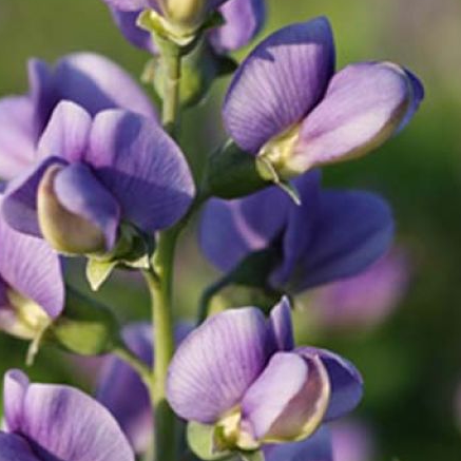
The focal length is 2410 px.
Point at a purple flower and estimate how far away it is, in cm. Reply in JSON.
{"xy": [314, 102], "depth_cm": 30.2}
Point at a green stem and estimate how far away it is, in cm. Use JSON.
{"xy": [164, 342], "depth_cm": 31.0}
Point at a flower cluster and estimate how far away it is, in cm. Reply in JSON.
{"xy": [167, 365], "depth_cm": 31.0}
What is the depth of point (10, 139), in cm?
31.6
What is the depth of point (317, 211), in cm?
32.0
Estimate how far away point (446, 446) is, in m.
0.458
